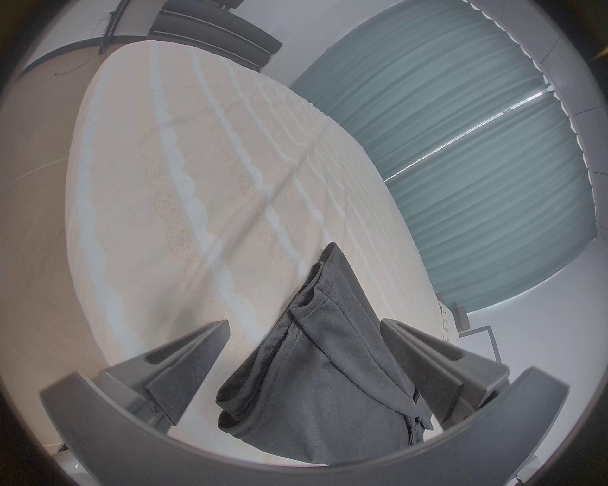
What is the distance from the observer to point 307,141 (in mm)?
306

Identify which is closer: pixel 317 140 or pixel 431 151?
pixel 317 140

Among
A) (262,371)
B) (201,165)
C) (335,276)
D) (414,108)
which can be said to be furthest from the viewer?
(414,108)

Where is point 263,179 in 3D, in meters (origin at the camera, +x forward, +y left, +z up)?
(0.169, 0.043, 0.069)

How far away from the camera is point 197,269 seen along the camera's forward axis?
0.312 ft

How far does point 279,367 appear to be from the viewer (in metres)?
0.095

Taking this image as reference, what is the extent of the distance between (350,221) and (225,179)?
0.764ft

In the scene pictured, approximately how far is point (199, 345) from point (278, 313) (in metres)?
0.070

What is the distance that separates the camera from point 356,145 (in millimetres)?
940

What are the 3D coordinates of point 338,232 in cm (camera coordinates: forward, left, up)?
(24.9, -5.4, 1.5)

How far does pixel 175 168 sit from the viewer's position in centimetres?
10.4

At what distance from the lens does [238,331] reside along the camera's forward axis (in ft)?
0.323

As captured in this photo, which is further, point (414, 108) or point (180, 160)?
point (414, 108)

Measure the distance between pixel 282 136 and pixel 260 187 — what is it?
0.143 meters

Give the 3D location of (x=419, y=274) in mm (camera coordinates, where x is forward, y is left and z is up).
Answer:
(750, -611, -165)

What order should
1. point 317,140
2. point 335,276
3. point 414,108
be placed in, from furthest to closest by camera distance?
point 414,108
point 317,140
point 335,276

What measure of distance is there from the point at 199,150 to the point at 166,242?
0.305 ft

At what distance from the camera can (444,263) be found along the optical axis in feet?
4.323

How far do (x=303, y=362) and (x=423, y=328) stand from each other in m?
0.607

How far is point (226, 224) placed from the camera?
121mm

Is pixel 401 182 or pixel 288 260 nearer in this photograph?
pixel 288 260

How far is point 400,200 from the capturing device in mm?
1405

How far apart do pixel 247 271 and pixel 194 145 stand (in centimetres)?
12.7
